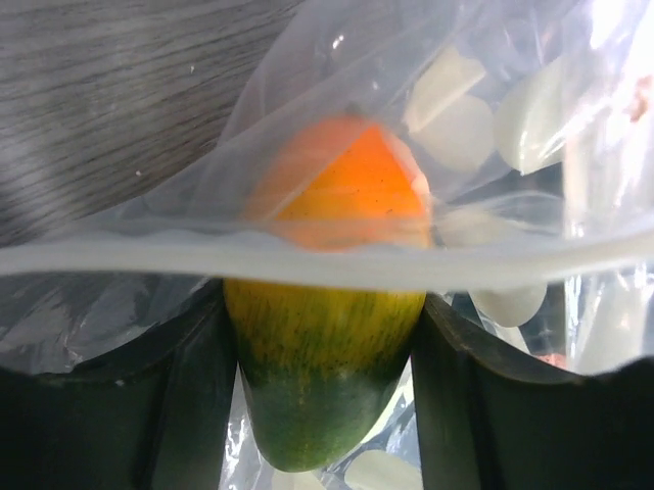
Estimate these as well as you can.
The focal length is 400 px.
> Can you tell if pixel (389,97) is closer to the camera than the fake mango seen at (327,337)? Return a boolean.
False
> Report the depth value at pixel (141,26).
97 mm
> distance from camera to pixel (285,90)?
140 mm
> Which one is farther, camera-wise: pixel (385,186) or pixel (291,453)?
Pixel (291,453)
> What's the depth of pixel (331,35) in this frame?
147 mm
